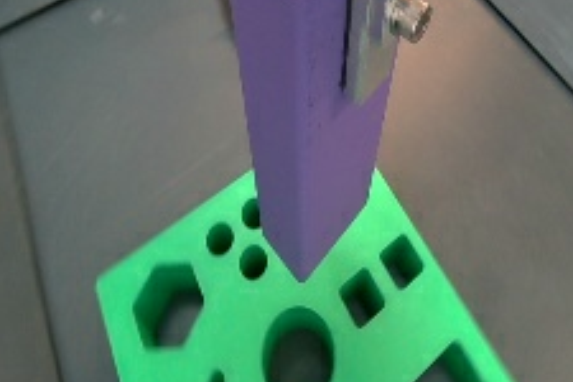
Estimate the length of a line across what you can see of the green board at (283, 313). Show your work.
Physical size: about 27.1 cm
Edges: (103, 313), (467, 313)
Size in the image = 467 - 103 = 364 px
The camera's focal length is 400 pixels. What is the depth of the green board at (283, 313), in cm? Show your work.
Depth = focal length * physical size / size in the image = 400 * 27.1 / 364 = 29.8 cm
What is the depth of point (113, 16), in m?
0.494
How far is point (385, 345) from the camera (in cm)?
28.6
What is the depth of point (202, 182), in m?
0.397
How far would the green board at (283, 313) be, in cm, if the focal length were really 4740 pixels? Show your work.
Depth = focal length * physical size / size in the image = 4740 * 27.1 / 364 = 352.9 cm
